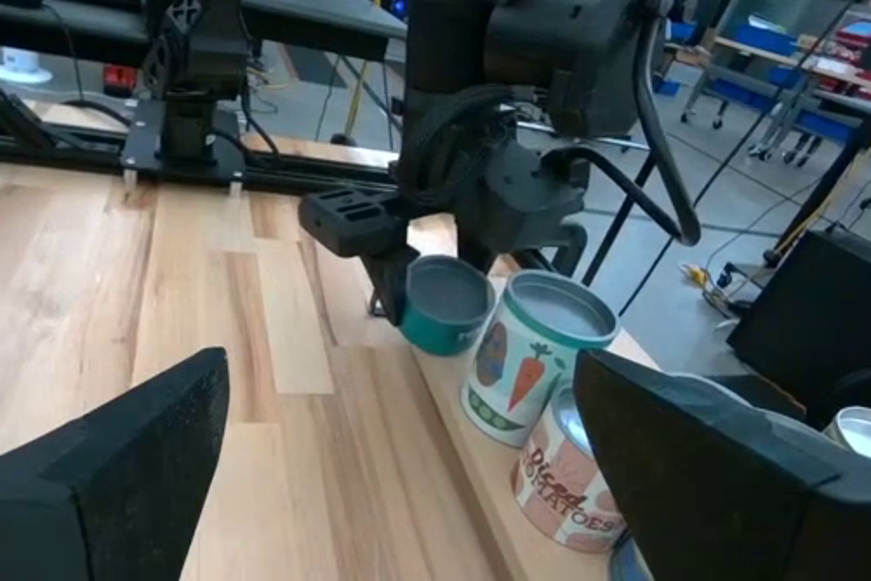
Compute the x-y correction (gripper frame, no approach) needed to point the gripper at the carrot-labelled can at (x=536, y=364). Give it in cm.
right by 8.3, then down by 9.4
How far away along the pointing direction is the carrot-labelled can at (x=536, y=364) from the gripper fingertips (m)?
0.164
